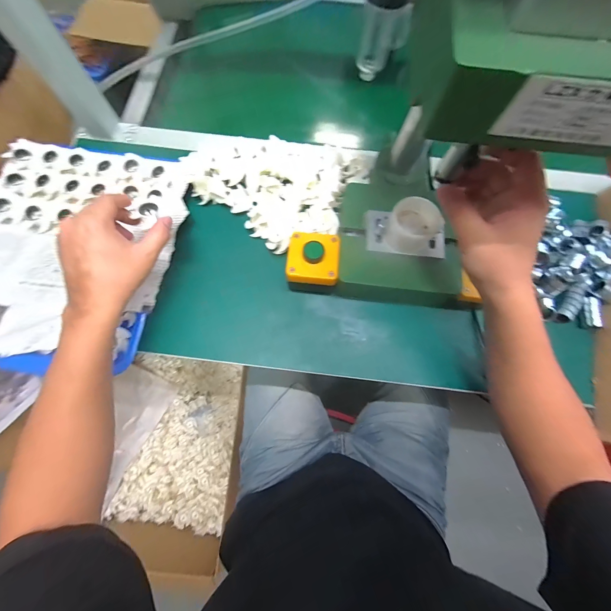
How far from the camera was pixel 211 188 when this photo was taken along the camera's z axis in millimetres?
417

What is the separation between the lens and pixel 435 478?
1.541 feet

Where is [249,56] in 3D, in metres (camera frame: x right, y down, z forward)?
(-0.136, -0.604, 0.653)

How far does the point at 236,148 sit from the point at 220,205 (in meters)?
0.115

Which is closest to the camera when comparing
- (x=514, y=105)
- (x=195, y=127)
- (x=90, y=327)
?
(x=514, y=105)

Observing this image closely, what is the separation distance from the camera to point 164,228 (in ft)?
1.040

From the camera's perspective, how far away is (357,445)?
49.5 centimetres

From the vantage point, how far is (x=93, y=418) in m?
0.276

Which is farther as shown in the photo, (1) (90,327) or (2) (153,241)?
(2) (153,241)

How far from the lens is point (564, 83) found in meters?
0.120

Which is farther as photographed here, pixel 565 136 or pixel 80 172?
pixel 80 172

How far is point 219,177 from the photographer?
418mm

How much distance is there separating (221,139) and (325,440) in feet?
1.901

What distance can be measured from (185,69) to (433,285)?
0.732m

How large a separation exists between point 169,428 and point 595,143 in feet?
3.435

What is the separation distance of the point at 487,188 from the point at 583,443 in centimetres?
27.2

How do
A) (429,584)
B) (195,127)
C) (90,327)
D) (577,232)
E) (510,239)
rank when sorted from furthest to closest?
(195,127)
(577,232)
(429,584)
(90,327)
(510,239)

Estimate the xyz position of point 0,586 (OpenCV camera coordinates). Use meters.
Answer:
(-0.219, 0.203, 0.193)

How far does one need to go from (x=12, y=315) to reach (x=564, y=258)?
30.36 inches

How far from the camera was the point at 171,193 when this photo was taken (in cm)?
39.8

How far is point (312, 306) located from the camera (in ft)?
1.311

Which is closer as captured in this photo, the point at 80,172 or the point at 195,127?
the point at 80,172

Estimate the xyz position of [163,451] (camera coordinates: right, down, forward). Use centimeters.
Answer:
(-44.9, 46.2, 84.8)
